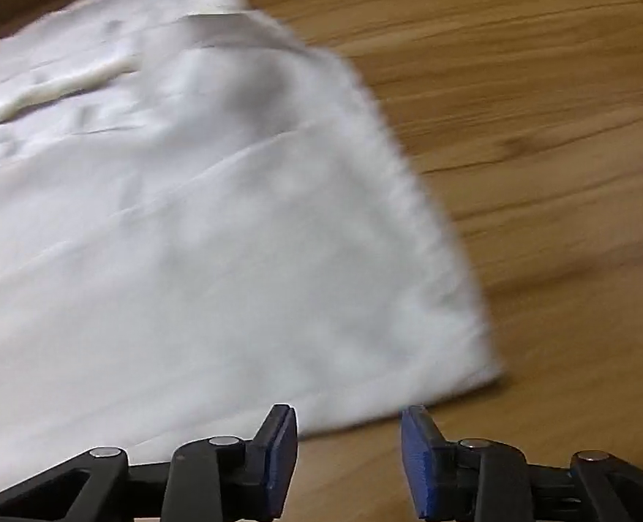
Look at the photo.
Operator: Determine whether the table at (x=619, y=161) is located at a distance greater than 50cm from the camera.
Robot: No
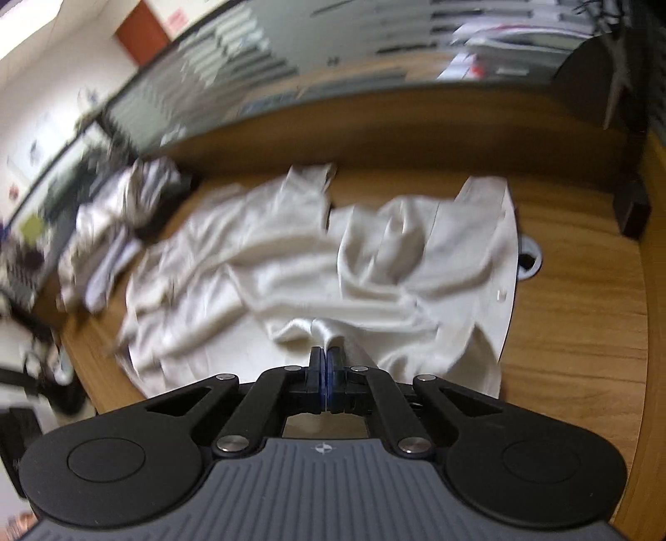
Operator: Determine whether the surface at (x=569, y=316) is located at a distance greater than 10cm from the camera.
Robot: Yes
